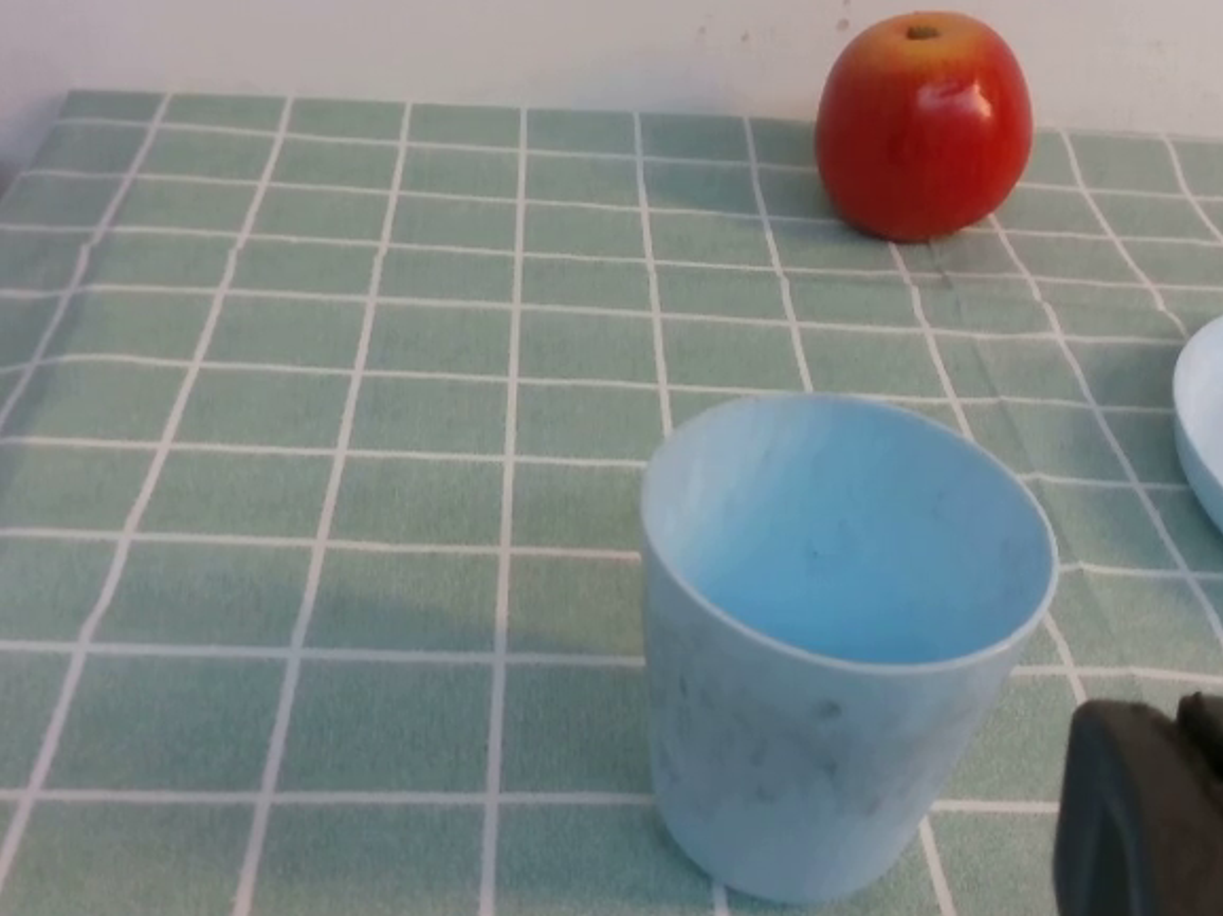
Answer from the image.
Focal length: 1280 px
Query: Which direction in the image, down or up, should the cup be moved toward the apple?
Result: up
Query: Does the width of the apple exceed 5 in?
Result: No
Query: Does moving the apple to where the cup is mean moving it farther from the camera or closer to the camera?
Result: closer
